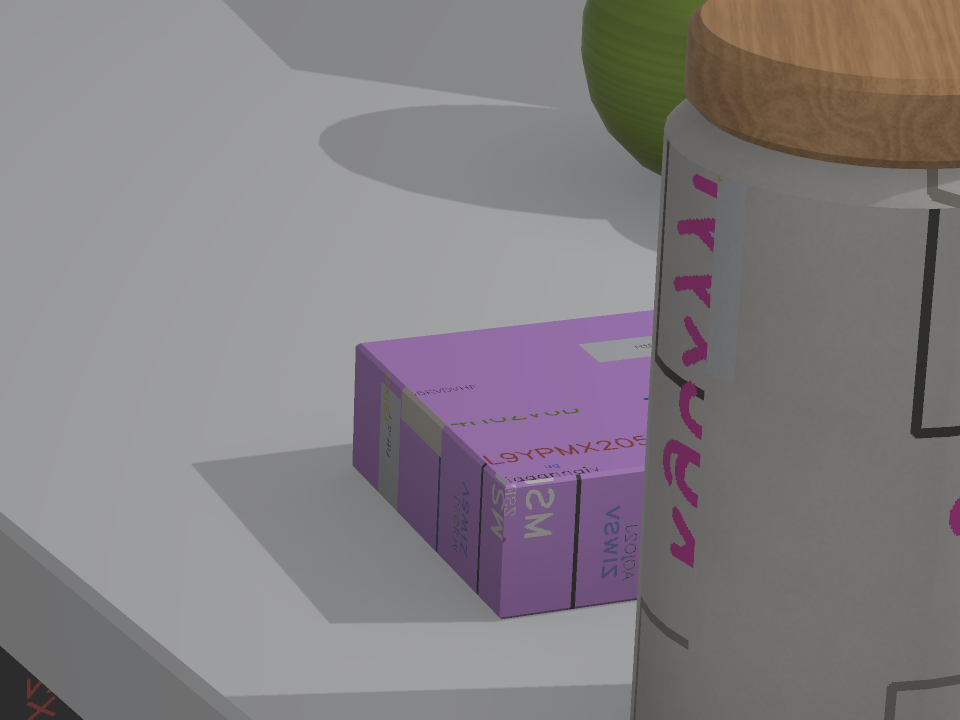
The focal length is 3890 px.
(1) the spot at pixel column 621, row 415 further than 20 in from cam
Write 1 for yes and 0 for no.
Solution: 1
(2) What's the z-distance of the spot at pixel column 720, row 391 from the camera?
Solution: About 25.3 in
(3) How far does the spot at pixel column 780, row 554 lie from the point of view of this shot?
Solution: About 25.4 in
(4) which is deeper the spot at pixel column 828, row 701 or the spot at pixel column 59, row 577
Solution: The spot at pixel column 59, row 577
